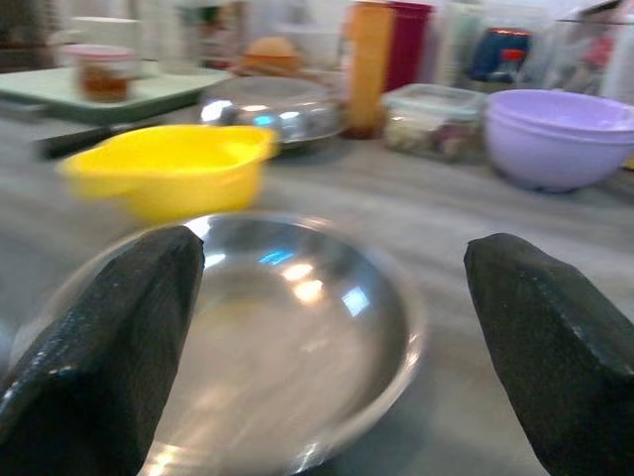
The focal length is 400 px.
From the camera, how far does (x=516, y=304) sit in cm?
7.5

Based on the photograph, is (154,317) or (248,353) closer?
(154,317)

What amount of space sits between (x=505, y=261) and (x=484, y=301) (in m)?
0.01

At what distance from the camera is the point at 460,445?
16.0 centimetres

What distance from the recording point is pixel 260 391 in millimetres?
176

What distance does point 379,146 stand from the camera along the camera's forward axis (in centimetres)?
46.6

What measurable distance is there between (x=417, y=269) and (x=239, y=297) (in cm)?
11.6

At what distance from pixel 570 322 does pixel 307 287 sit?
0.17m

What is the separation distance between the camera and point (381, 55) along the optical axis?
1.509ft

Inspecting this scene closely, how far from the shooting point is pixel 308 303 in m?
0.21

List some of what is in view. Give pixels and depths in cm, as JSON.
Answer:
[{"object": "steel plate", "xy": [288, 326], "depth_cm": 20.5}]

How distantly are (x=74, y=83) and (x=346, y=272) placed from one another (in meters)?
0.51

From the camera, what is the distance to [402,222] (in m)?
0.32

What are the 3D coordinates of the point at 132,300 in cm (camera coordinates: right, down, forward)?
(-2.9, 1.1, 6.4)

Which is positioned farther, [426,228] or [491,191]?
[491,191]

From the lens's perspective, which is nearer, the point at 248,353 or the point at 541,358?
the point at 541,358

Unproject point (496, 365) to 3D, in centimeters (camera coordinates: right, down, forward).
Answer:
(3.7, 2.8, 8.4)

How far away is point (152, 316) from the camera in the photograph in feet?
0.22
